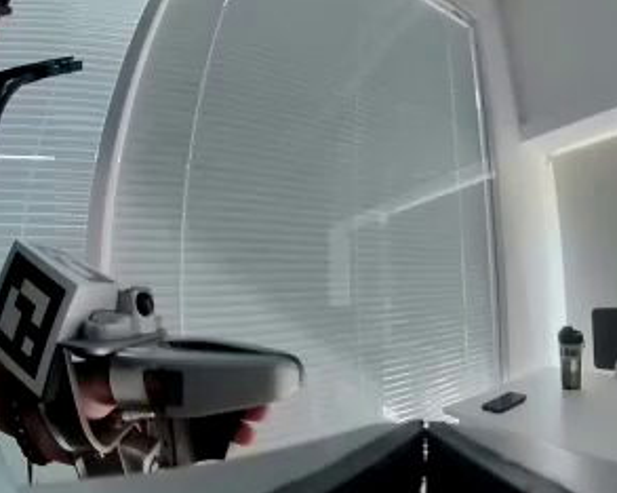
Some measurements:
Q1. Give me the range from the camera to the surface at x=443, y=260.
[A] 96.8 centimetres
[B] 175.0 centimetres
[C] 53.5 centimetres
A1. A

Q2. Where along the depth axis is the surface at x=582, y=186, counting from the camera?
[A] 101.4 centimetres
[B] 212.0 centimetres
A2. A

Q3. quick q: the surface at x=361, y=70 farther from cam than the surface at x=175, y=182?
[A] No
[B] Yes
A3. B

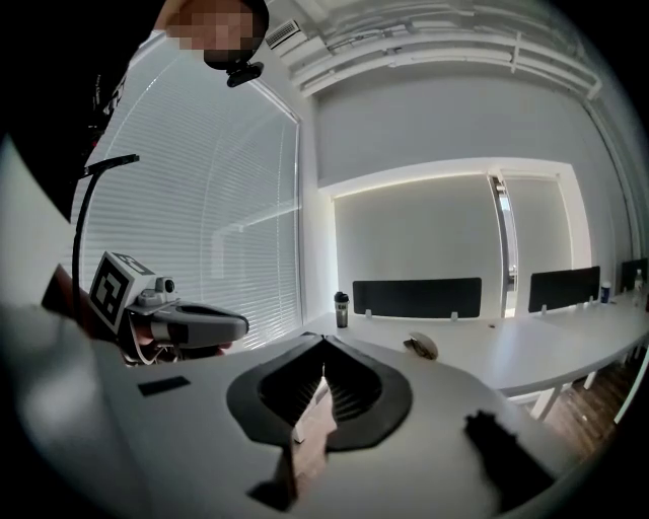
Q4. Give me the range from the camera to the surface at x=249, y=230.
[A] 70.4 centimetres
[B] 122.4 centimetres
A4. A

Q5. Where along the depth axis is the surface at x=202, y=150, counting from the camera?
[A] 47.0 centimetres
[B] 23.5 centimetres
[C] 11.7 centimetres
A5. A

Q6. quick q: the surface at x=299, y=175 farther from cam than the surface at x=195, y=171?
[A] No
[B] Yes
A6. B

